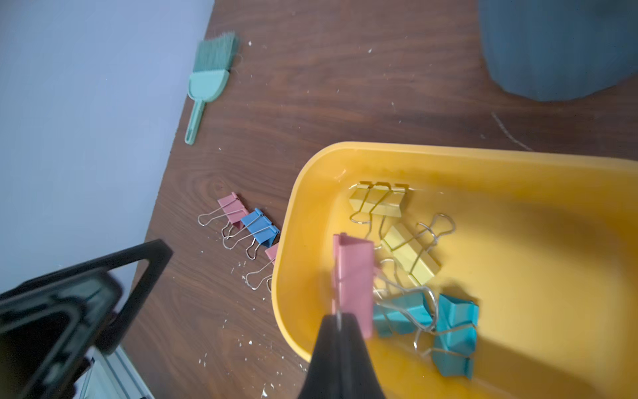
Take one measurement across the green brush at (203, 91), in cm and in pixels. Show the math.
Actual size ≈ 21.8 cm
Opposite edges: (188, 144), (221, 35)
Apparent size = √((221 - 188)² + (144 - 35)²) = 114 px
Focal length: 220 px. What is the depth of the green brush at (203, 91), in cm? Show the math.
Distance = focal length · actual size / apparent size = 220 · 21.8 / 114 = 42.1 cm
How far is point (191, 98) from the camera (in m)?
0.481
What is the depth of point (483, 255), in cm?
18.5
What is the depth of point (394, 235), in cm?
20.6
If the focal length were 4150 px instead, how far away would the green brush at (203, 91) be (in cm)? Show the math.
Distance = focal length · actual size / apparent size = 4150 · 21.8 / 114 = 793.6 cm
